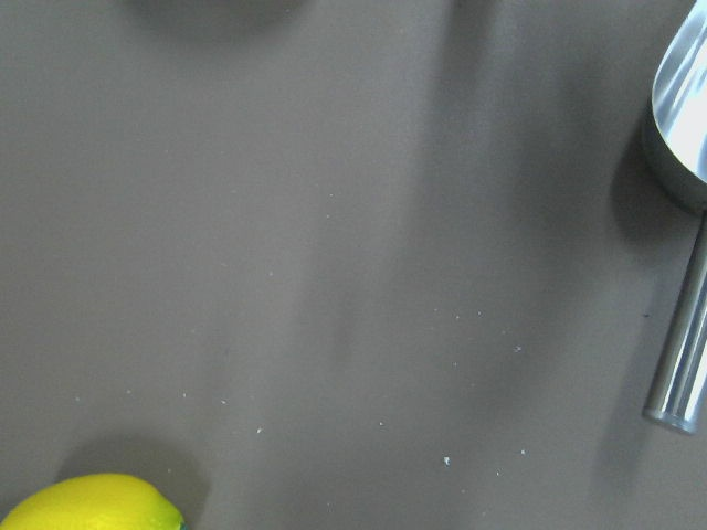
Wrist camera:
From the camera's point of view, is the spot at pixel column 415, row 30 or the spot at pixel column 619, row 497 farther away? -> the spot at pixel column 415, row 30
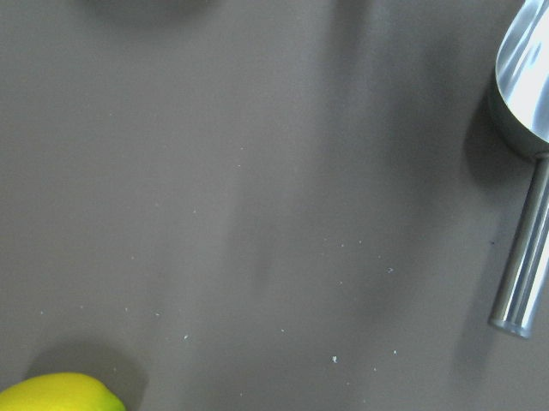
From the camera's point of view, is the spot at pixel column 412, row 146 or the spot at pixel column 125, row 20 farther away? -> the spot at pixel column 125, row 20
